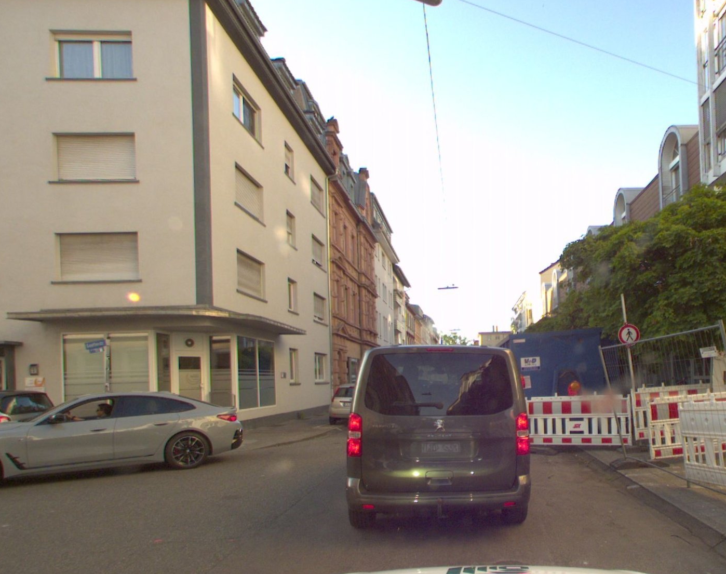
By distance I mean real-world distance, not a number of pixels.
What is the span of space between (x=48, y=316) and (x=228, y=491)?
970cm

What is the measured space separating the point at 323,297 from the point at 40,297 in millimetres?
12390

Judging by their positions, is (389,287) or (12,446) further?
(389,287)

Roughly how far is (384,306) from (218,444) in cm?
3495

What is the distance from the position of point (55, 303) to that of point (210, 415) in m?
8.02

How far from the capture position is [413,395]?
4748mm

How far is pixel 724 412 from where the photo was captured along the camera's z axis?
4840 millimetres

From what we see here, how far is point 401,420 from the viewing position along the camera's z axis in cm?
468

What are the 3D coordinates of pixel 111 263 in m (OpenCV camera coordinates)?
(-6.60, -0.47, 16.16)

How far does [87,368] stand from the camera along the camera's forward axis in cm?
1573

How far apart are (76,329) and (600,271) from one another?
1388 cm

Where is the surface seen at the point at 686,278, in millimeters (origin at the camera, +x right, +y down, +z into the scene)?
(5783, -253, 8146)

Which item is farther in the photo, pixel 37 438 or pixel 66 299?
pixel 66 299

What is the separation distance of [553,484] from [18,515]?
6.90 m

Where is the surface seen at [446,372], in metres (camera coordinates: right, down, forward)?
(0.82, 0.81, 4.81)

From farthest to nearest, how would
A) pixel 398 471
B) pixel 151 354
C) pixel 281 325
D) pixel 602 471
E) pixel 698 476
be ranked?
pixel 281 325, pixel 151 354, pixel 602 471, pixel 698 476, pixel 398 471

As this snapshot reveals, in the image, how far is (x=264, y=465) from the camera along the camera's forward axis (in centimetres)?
943

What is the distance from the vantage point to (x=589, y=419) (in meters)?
10.4

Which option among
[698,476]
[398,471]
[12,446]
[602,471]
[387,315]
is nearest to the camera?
[398,471]

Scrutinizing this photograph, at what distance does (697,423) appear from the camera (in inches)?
208

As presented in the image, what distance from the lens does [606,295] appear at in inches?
382

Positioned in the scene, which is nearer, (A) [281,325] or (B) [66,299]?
(B) [66,299]

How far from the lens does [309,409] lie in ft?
74.6
